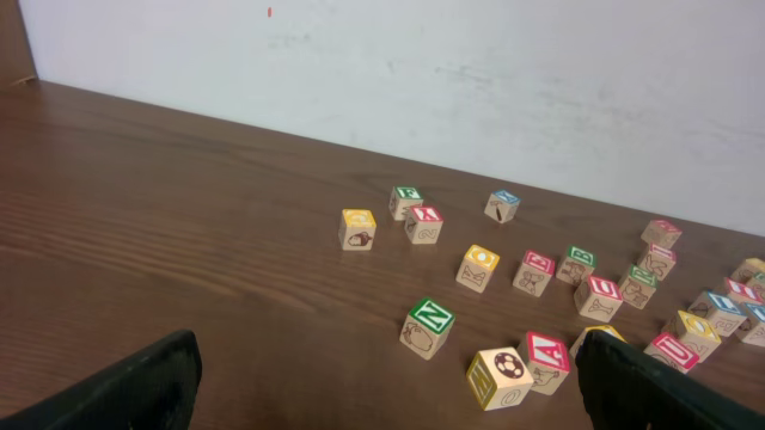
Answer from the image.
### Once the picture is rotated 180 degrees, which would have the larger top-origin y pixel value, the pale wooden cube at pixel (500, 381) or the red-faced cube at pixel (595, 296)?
The red-faced cube

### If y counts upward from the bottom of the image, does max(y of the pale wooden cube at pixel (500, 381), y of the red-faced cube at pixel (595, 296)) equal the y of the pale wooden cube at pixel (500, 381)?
No

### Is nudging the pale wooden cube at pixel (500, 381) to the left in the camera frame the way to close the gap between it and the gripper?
Yes

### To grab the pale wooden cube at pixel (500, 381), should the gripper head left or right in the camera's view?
Right

